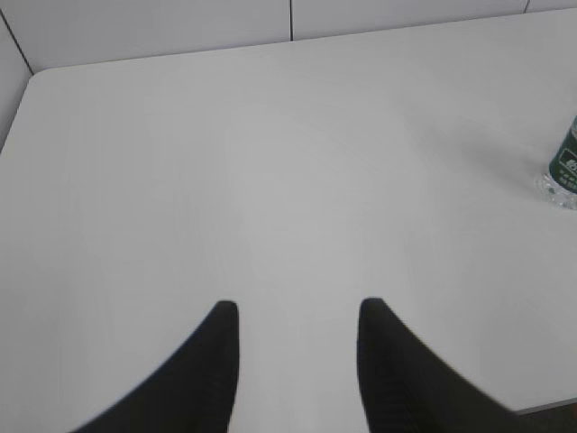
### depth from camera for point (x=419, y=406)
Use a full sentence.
Point (x=419, y=406) lies at roughly 7.3 cm from the camera.

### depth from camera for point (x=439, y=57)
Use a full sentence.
Point (x=439, y=57) lies at roughly 64.6 cm from the camera.

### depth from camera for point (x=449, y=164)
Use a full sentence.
Point (x=449, y=164) lies at roughly 50.0 cm from the camera.

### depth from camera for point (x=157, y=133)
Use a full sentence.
Point (x=157, y=133) lies at roughly 56.6 cm from the camera.

